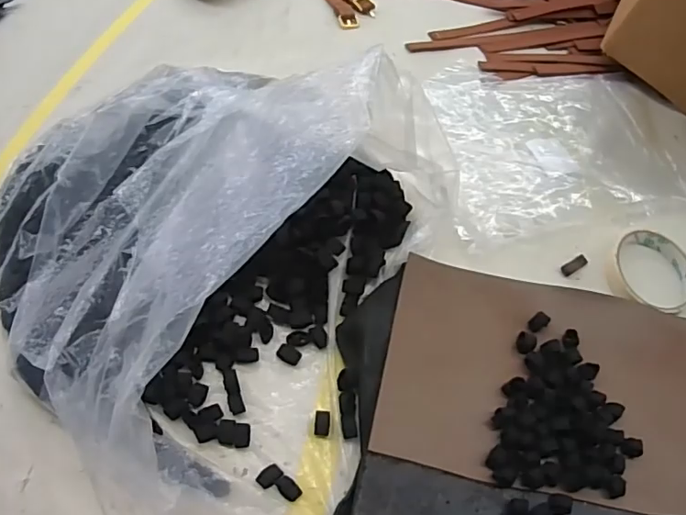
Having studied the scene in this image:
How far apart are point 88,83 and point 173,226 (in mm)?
344

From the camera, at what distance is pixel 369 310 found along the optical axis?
15.63 inches

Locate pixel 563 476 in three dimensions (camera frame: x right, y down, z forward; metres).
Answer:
(0.142, 0.141, 0.327)

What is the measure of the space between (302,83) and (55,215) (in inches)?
8.12

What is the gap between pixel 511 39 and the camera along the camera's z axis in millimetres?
616

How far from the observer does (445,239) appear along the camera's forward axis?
0.447 meters

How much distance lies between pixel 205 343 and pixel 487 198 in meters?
0.255

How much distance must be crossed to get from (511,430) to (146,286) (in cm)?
24.2

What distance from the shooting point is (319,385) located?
0.380 metres

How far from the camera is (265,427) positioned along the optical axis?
14.42 inches

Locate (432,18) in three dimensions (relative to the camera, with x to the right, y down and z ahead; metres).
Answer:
(0.102, -0.282, 0.619)

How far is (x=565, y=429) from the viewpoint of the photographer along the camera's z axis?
34.5cm

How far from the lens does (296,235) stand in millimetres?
420

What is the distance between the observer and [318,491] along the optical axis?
34.4 centimetres

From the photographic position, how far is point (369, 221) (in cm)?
44.4

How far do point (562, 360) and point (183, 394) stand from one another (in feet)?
0.876

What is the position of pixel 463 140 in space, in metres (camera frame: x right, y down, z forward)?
(0.112, -0.110, 0.514)
